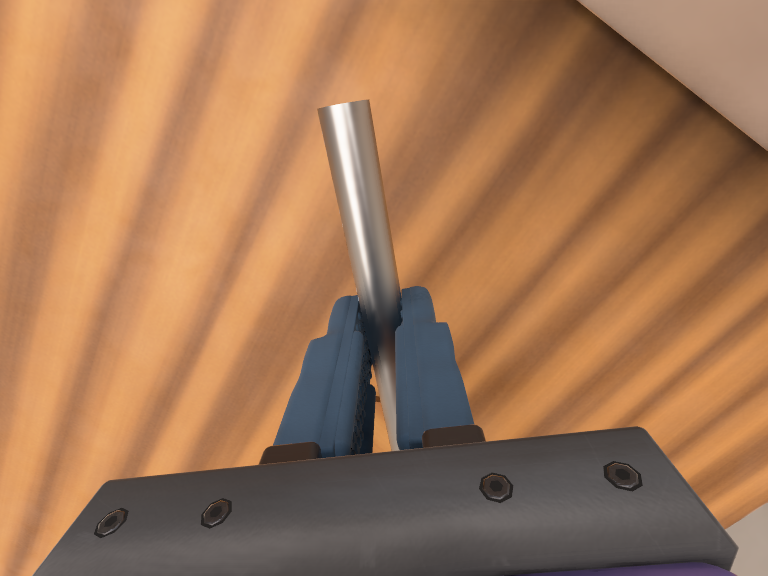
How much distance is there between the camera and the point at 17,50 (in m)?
0.187

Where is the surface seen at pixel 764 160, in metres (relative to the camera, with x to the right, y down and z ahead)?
(0.203, -0.068, 0.202)

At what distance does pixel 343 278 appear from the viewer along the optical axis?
0.774ft

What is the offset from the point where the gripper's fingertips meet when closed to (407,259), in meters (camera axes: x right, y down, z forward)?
(0.013, -0.031, 0.077)

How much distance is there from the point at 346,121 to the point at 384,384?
0.313 ft

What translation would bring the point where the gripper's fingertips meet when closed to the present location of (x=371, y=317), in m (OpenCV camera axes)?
(-0.005, -0.003, -0.017)

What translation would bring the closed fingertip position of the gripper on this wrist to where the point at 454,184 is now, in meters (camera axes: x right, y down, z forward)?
(0.038, -0.071, 0.057)

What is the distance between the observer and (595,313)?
0.243 m

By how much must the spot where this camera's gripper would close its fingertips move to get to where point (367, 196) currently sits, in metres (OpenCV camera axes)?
(-0.006, -0.042, -0.036)

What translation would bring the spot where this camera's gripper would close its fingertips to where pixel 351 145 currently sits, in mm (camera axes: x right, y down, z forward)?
(-10, -55, -42)

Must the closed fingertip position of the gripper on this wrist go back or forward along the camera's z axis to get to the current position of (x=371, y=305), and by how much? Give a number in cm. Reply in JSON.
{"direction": "back", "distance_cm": 1.9}

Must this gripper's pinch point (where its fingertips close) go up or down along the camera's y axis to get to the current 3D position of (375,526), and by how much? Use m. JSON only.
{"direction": "down", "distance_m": 0.020}

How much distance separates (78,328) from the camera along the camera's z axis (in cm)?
25.5

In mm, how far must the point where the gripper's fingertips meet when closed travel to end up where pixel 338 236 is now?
88

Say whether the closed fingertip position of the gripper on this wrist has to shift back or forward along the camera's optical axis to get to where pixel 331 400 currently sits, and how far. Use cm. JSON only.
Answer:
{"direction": "back", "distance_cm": 5.9}

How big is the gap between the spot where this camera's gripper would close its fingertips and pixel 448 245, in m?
0.090

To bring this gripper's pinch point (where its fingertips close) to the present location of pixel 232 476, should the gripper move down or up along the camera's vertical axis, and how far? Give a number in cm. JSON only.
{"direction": "down", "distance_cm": 1.9}

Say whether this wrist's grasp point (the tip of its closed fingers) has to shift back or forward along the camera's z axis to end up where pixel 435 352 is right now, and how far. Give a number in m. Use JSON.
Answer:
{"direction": "back", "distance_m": 0.049}
